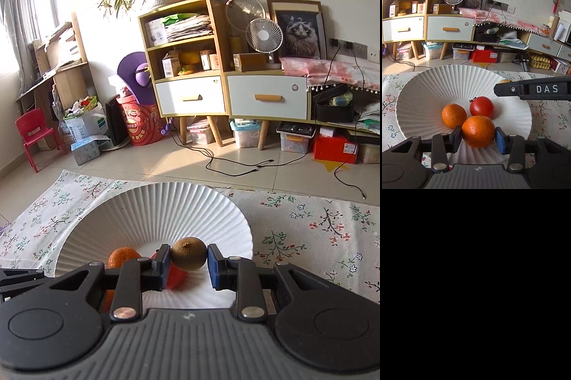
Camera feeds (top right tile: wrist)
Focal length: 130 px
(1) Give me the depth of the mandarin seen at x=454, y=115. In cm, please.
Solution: 17.0 cm
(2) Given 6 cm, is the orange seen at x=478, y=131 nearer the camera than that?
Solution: No
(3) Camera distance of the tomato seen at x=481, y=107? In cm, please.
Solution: 19.1 cm
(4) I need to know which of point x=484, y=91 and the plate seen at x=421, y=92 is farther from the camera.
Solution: Point x=484, y=91
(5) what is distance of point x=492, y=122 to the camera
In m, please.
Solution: 0.135 m
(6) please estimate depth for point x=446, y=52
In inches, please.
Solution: 43.1 in
